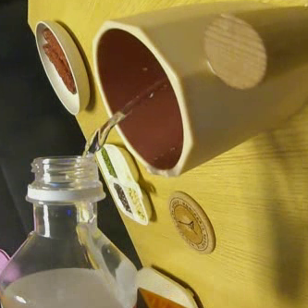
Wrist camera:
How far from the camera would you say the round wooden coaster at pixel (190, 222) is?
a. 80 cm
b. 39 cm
b. 39 cm
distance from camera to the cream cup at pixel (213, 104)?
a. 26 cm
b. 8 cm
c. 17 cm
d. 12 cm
d. 12 cm
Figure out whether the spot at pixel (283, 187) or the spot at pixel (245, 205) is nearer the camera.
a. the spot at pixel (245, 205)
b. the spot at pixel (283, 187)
b. the spot at pixel (283, 187)
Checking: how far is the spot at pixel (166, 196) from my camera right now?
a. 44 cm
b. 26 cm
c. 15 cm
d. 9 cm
a. 44 cm
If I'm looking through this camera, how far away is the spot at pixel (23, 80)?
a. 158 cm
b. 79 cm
b. 79 cm
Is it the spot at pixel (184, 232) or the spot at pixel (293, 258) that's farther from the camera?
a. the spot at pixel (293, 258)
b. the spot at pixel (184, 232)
b. the spot at pixel (184, 232)
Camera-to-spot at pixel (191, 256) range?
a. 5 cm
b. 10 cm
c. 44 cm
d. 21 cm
c. 44 cm
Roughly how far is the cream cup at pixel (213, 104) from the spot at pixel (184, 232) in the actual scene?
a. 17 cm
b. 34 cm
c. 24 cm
b. 34 cm
